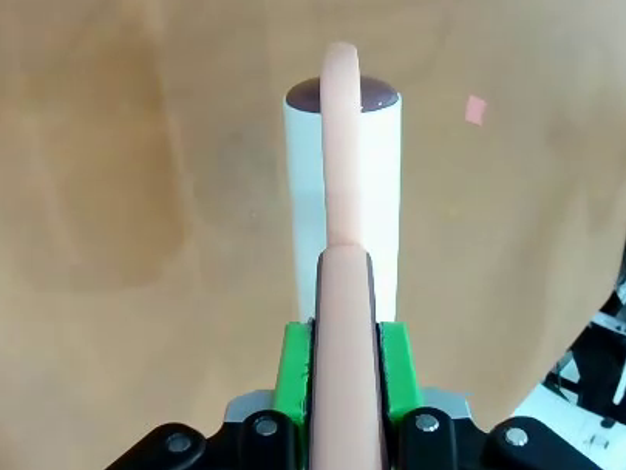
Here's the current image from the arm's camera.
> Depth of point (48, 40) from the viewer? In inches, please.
7.3 inches
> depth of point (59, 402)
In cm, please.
23.4 centimetres
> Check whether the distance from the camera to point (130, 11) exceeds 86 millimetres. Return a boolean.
true
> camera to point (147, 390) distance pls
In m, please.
0.268 metres
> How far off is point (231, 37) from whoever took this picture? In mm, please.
242 millimetres
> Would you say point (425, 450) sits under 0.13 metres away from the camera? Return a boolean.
true
